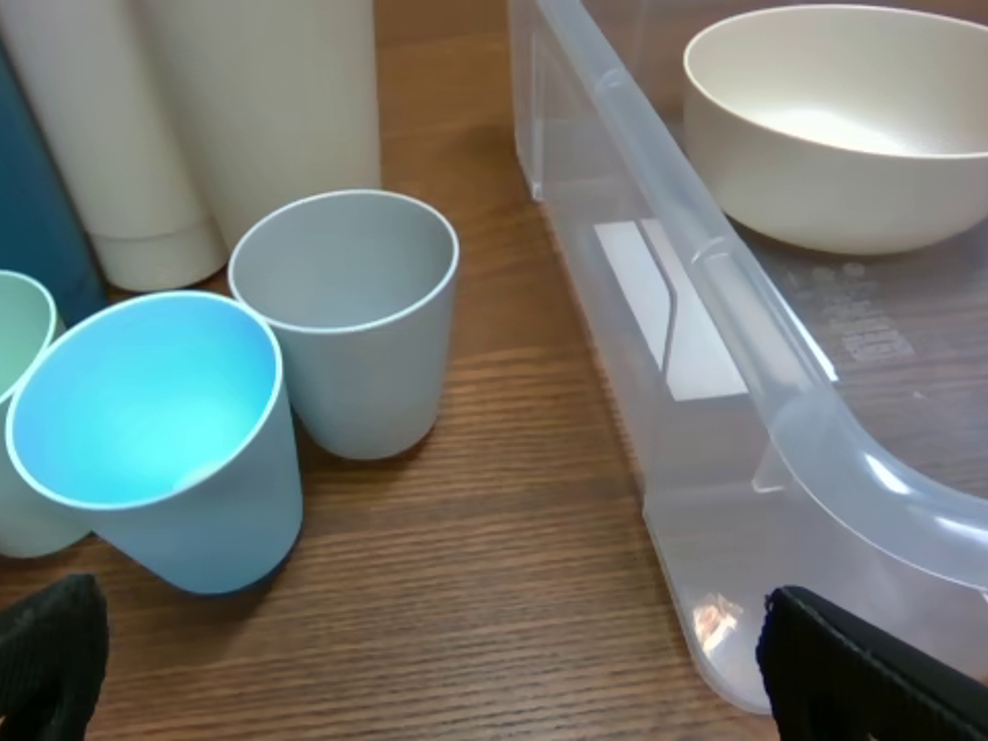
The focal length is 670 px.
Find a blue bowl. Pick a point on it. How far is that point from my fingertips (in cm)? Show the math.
Where the fingertips would meet: pixel (433, 609), depth ≈ 9.5 cm
Blue bowl: pixel (151, 435), depth ≈ 23.1 cm
Ahead = object depth - fingertip depth = 23.1 - 9.5 = 13.6 cm
Right of the fingertips ≈ -9.9 cm
Down from the fingertips ≈ -1.2 cm
Total distance = √(ahead² + right² + down²) = √(13.6² + (-9.9)² + (-1.2)²) = 16.9 cm
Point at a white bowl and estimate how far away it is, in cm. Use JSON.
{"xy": [877, 116], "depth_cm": 36.8}
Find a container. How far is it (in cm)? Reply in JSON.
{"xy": [814, 422], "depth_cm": 11.3}
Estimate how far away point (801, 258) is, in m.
0.334
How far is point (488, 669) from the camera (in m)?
0.209
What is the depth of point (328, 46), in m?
0.225
